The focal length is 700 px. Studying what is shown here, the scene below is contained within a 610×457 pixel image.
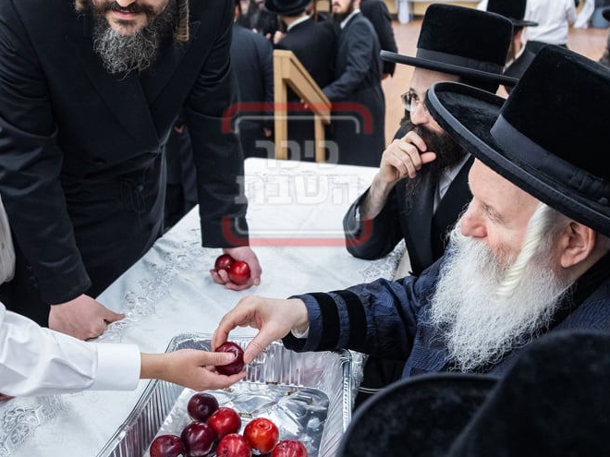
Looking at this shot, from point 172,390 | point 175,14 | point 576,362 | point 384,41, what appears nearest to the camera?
point 576,362

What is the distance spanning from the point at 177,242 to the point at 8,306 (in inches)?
22.3

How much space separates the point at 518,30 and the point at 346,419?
4.71m

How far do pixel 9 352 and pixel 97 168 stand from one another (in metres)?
0.92

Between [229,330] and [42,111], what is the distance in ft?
2.78

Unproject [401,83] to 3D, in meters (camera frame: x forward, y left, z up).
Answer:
(9.23, -1.29, 1.95)

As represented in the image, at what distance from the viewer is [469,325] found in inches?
56.6

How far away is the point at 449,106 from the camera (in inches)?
56.8

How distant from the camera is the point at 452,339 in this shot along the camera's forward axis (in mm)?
1481

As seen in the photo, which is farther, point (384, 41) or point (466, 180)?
point (384, 41)

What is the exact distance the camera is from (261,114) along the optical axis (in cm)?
462

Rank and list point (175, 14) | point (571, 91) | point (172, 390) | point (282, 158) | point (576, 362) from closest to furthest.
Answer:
1. point (576, 362)
2. point (571, 91)
3. point (172, 390)
4. point (175, 14)
5. point (282, 158)

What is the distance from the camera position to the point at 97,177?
7.27 feet

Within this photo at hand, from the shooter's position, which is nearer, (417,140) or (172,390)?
(172,390)

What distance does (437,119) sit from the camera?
134cm

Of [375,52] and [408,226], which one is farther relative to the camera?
[375,52]

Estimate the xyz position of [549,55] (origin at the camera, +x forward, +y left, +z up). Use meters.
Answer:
(1.12, -0.40, 0.28)

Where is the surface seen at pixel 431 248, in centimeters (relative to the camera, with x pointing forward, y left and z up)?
(221, -40, -6)

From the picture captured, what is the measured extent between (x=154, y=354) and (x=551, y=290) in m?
0.80

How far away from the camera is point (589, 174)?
1.16 metres

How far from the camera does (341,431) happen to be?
142 centimetres

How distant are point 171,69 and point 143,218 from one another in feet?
1.88

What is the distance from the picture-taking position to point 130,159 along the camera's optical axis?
2.20m
